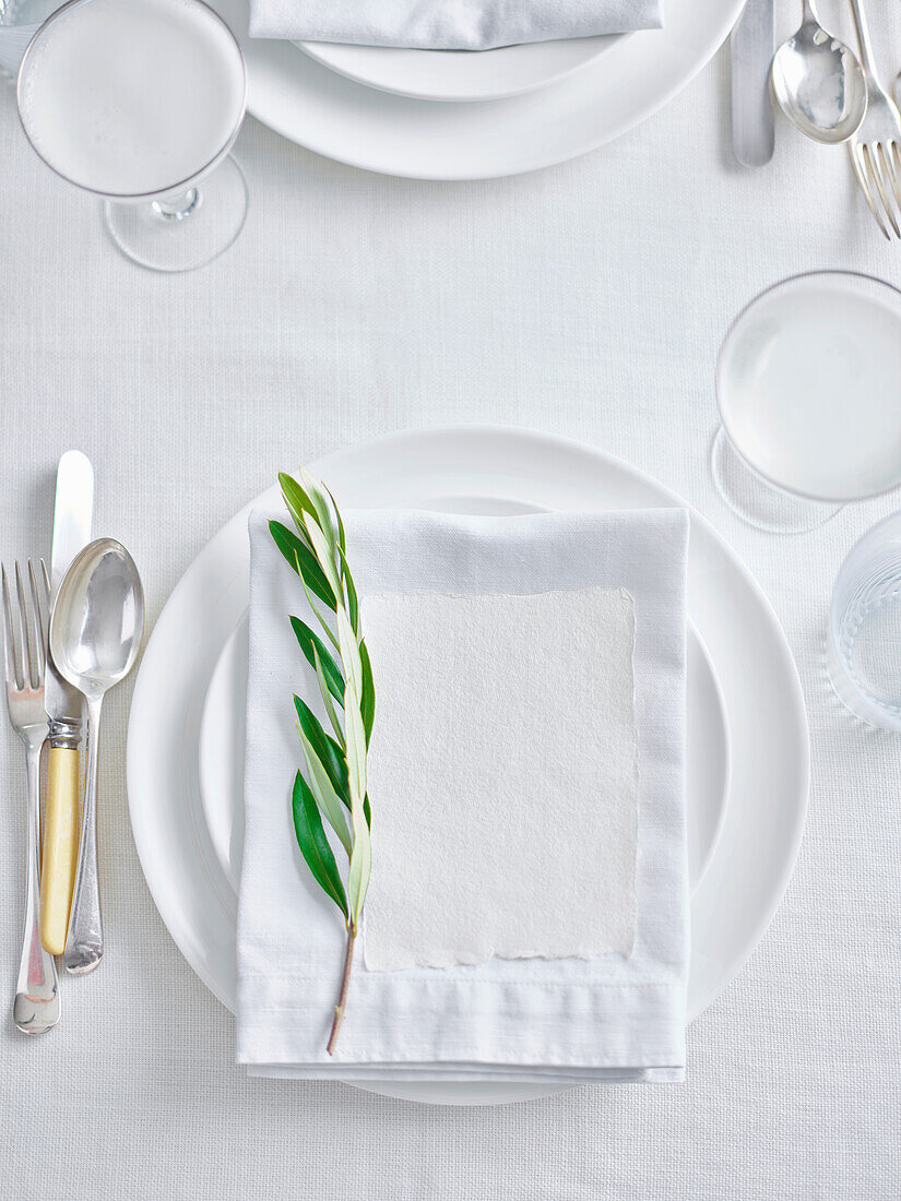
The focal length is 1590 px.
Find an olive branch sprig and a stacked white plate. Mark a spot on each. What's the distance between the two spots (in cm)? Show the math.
Olive branch sprig: at (341, 708), depth ≈ 65.3 cm
Stacked white plate: at (473, 480), depth ≈ 67.8 cm
Gap across the image ≈ 10.9 cm
Depth gap = 67.8 - 65.3 = 2.5 cm
Distance = √(gap across the image² + depth gap²) = √(10.9² + 2.5²) = 11.2 cm
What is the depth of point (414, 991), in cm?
62.8
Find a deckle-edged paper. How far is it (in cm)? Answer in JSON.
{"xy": [500, 775], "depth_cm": 64.2}
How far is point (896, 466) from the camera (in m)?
0.686
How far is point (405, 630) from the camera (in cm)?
65.3
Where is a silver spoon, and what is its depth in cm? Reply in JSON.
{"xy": [94, 668], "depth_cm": 67.9}
